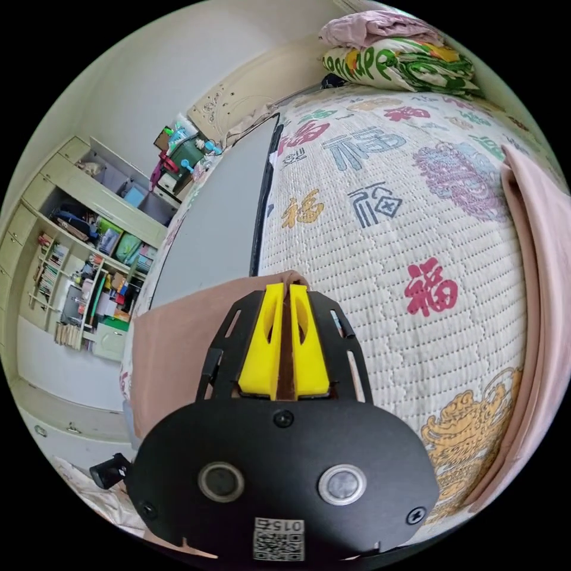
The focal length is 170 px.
- Depth comparison between the spot at [209, 165] and the spot at [344, 246]: which is farther?
- The spot at [209, 165]
- Say how much deeper the spot at [144, 255] sits than the spot at [244, 154].
- 65.6 inches
- please estimate depth for the spot at [278, 433]
- 1.6 inches
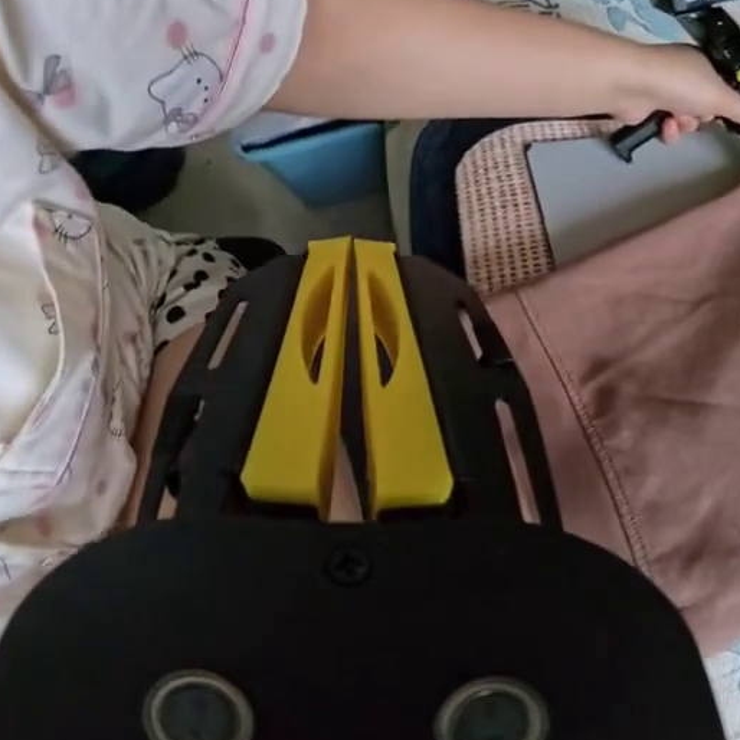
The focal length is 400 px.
- Depth comparison between the spot at [143, 287] and the spot at [408, 449]: which is farther?
- The spot at [143, 287]
- Say how much deeper the spot at [472, 261] sits than the spot at [497, 534].
- 11.7 inches
- please estimate depth for the spot at [196, 555]
- 2.1 inches
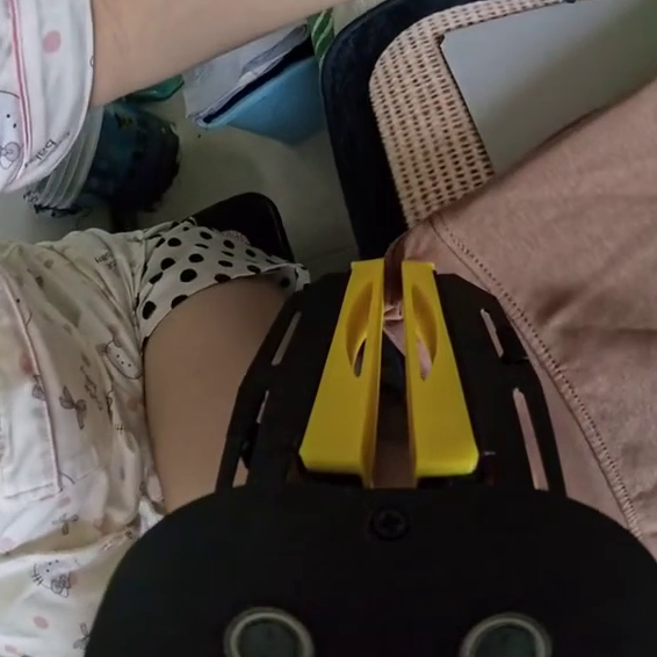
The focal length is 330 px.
- Depth comparison between the spot at [177, 267] and the spot at [356, 416]: which is farther?
- The spot at [177, 267]
- Say how much deeper the spot at [185, 300] sits than the spot at [312, 330].
- 8.2 inches
- please estimate depth for the spot at [620, 77]
- 5.1 inches
